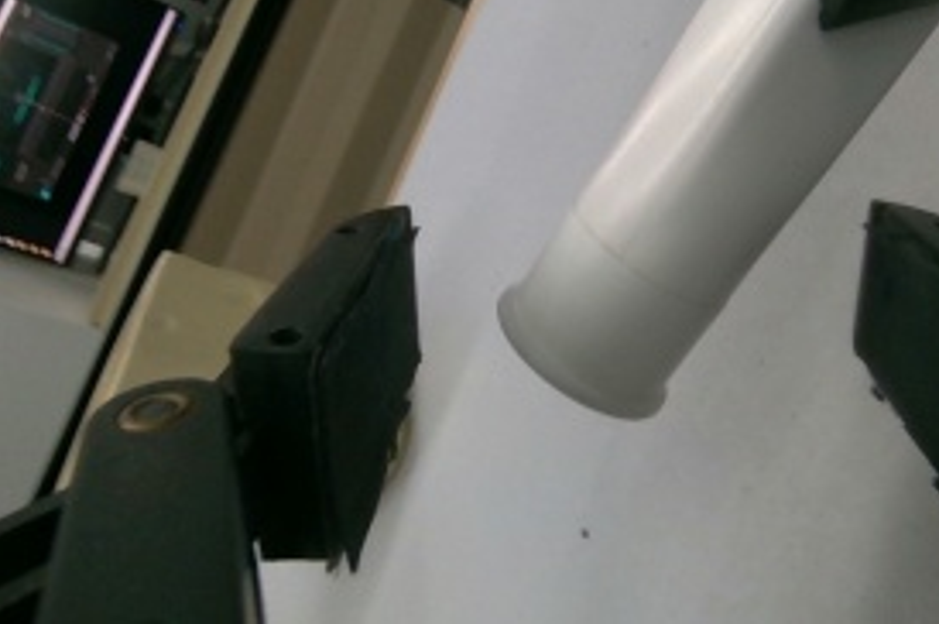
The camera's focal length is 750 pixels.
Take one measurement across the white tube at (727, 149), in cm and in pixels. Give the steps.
Physical size ≈ 2.3 cm
Opposite edges: (649, 95), (801, 201)
Size in the image = sqrt((801 - 649)^2 + (201 - 95)^2) = 185 px
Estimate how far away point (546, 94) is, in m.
0.33
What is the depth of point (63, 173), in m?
1.54
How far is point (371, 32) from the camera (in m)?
1.44
